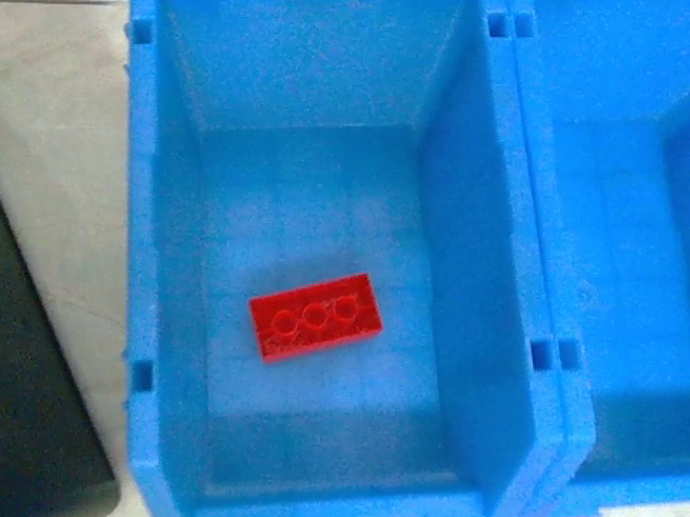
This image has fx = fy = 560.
**Give the true size of the red lego located at (310, 319) along its longest axis.**
It measures roughly 6.3 cm.

**Test: the red lego located at (310, 319) width greater than 2 cm? Yes or no?**
Yes

**The red lego located at (310, 319) is how far from the camera?**
Looks like 28.6 cm.

